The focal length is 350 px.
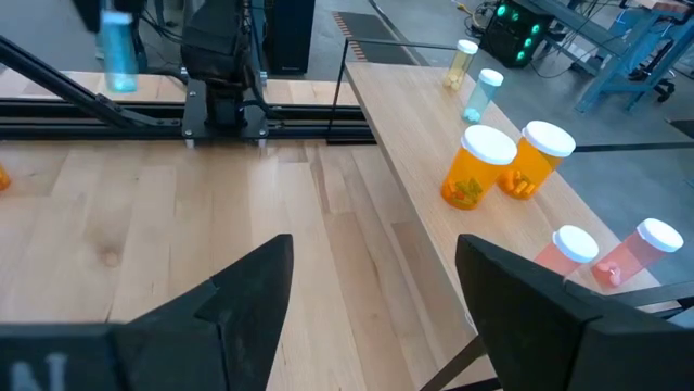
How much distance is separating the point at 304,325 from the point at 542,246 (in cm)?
24.5

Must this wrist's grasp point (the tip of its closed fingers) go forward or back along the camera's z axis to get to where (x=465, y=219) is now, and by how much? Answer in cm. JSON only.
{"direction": "forward", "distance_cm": 20.6}

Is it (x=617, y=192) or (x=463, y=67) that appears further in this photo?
(x=617, y=192)

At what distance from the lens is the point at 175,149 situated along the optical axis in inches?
20.41

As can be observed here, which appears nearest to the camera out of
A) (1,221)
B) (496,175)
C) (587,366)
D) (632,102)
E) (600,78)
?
(587,366)

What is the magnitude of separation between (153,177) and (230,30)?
0.725 feet

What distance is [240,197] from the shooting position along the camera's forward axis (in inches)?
18.75

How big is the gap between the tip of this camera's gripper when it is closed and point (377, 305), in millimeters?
312

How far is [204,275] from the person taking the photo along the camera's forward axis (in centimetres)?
38.7

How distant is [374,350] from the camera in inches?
14.30

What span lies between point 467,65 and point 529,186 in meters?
0.21

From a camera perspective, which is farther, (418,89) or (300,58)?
(300,58)

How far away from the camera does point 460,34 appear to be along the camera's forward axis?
358.5 centimetres

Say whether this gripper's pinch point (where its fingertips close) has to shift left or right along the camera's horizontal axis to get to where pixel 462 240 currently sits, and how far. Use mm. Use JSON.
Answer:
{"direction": "right", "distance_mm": 26}

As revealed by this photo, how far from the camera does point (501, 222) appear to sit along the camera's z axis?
32.2 cm

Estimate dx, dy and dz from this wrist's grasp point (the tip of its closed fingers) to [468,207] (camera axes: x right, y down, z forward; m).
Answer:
(0.104, -0.004, 0.213)

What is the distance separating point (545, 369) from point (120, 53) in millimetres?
362

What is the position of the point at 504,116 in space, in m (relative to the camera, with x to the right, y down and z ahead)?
(0.215, -0.101, 0.466)

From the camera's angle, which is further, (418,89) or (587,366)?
(418,89)

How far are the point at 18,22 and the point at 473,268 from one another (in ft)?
10.41

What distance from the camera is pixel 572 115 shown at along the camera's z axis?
9.327 ft

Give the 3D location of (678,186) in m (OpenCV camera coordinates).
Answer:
(2.283, -0.039, 2.358)

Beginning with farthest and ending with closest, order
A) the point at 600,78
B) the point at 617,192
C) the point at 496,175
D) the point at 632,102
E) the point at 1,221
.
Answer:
the point at 632,102 > the point at 600,78 > the point at 617,192 > the point at 1,221 > the point at 496,175

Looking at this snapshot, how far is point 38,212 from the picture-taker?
0.40 m

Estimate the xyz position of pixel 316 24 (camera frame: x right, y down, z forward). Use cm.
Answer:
(-25.3, -148.7, 309.0)

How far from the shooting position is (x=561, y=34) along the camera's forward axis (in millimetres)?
3336

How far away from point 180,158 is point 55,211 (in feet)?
0.53
